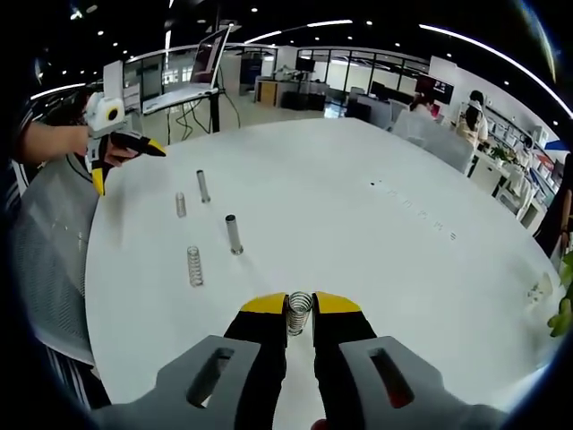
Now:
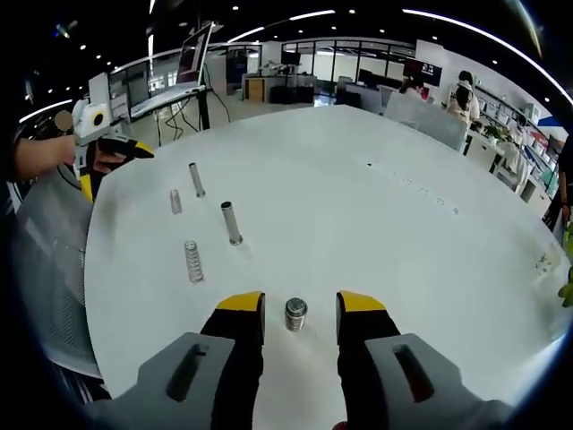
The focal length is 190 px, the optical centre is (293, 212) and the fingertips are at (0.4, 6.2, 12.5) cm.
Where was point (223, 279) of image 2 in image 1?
[222, 285]
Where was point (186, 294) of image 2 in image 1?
[186, 297]
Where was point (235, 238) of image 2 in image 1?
[236, 248]
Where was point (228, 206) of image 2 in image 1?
[232, 219]
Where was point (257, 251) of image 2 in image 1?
[256, 262]
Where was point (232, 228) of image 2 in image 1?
[234, 239]
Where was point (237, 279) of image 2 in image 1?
[235, 287]
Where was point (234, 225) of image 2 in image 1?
[236, 236]
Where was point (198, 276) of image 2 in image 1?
[198, 281]
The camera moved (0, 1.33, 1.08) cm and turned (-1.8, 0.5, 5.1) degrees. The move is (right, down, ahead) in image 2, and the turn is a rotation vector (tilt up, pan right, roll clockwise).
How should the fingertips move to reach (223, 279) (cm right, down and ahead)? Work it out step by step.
In image 1: (222, 285)
Lens distortion: small
Corrected for the turn = (222, 285) rotated by (1.8, -0.5, -5.1) degrees = (227, 284)
Parallax in y = 284 − 279 = 5 px, too small to triangulate
Depth by eye ≈ 18.3 cm
Right of the camera ≈ -7.4 cm
Down from the camera ≈ 7.0 cm
From the fingertips = (right, down, depth) − fingertips = (-7.4, 7.0, 18.3) − (0.4, 6.2, 12.5) = (-7.8, 0.8, 5.8) cm
Between the fingers? no
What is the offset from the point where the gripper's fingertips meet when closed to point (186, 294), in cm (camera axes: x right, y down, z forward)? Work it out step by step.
In image 1: (186, 297)
Lens distortion: too large to triangulate
Depth by eye ≈ 16.5 cm
Right of the camera ≈ -11.3 cm
Down from the camera ≈ 8.6 cm
From the fingertips = (right, down, depth) − fingertips = (-11.3, 8.6, 16.5) − (0.4, 6.2, 12.5) = (-11.7, 2.4, 4.0) cm
Between the fingers? no
